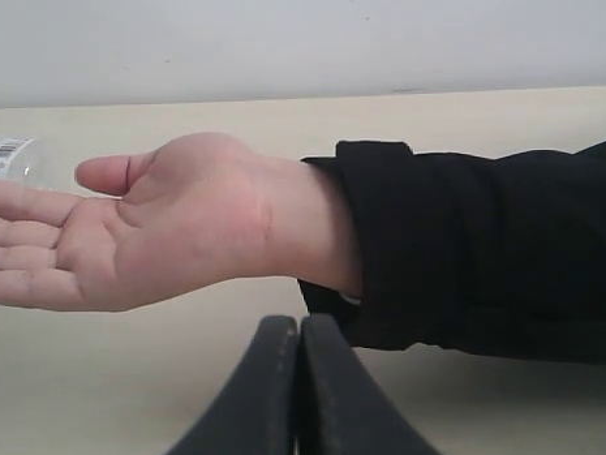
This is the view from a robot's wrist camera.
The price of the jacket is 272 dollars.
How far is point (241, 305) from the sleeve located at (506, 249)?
205 mm
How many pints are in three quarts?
There are six pints in three quarts.
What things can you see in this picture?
A hand and forearm in a black sleeve, a pale tabletop, part of a clear object at the left edge, and dark gripper fingers at the bottom.
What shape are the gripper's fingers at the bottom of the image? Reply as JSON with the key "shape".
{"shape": "tapered"}
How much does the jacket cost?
272 dollars
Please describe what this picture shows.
A person's arm in a black sleeve rests on a pale tabletop with the palm turned up, in front of a dark gripper.
